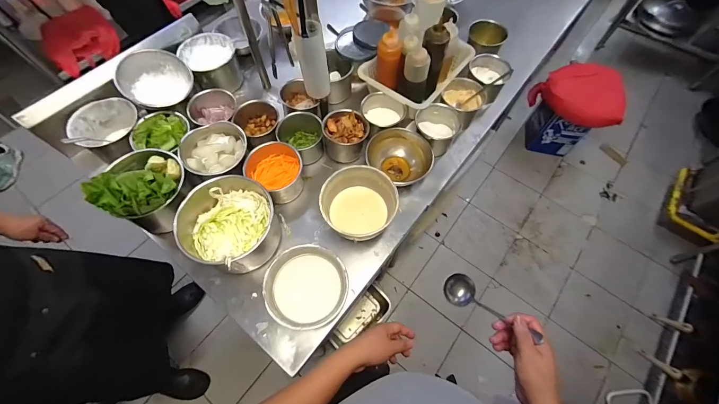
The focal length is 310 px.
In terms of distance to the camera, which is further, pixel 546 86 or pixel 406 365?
pixel 546 86

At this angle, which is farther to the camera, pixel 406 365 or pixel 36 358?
pixel 406 365

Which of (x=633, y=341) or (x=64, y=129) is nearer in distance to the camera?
(x=64, y=129)

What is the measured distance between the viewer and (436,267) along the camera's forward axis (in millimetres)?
1631

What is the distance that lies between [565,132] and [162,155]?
2022mm

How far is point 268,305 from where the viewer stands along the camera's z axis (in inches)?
24.13

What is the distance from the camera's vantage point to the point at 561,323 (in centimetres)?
156.1

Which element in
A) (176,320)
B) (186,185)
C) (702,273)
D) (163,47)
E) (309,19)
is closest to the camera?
(309,19)

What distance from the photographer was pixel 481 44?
1.008 m

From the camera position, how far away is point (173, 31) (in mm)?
871

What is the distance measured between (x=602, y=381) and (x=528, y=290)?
50.2 centimetres

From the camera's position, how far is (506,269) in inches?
64.71

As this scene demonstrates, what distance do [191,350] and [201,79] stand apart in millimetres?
1204

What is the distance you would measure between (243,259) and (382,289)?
100.9 cm

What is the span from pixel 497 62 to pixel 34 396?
139.9 cm

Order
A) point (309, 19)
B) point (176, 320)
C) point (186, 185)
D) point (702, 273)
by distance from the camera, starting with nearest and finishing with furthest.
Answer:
point (309, 19) < point (186, 185) < point (176, 320) < point (702, 273)

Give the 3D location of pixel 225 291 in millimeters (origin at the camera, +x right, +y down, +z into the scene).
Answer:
(-303, 202, 691)

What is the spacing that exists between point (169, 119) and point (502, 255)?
5.340 ft

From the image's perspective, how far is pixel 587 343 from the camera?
1.546 meters

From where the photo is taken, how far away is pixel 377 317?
5.026 ft

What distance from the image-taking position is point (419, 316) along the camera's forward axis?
1.544m

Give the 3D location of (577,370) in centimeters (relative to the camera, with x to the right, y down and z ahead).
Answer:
(107.9, 83.7, 151.2)

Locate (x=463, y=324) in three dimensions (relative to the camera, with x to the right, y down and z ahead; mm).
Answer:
(515, 606, 1507)
